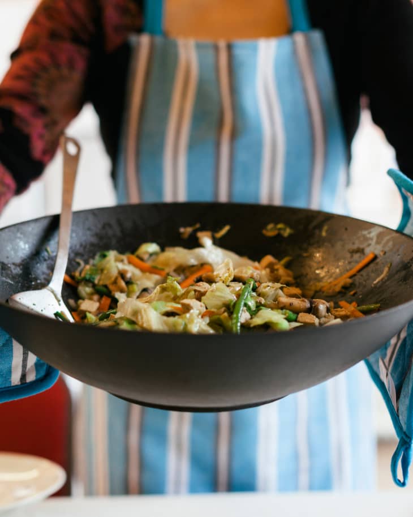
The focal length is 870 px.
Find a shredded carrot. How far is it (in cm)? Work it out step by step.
Position in the image: (351, 271)
Opposite edges: (322, 290), (375, 255)
Size in the image = sqrt((375 - 322)**2 + (290 - 255)**2) = 64 px
True size ~ 5.4 cm
Distance from the camera = focal length * true size / size in the image = 870 * 5.4 / 64 = 73.4 cm
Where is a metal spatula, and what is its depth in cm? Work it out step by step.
Position in the image: (54, 288)
Opposite edges: (42, 313), (76, 142)
Size in the image = sqrt((76 - 42)**2 + (313 - 142)**2) = 174 px
True size ~ 14.5 cm
Distance from the camera = focal length * true size / size in the image = 870 * 14.5 / 174 = 72.5 cm
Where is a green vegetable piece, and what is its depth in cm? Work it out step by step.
Position in the image: (240, 306)
Opposite edges: (232, 332), (249, 278)
Size in the image = sqrt((249 - 232)**2 + (332 - 278)**2) = 57 px
True size ~ 4.1 cm
Distance from the camera = focal length * true size / size in the image = 870 * 4.1 / 57 = 62.6 cm
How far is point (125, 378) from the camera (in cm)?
57.7
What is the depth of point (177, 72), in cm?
112.2
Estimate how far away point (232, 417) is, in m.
1.101
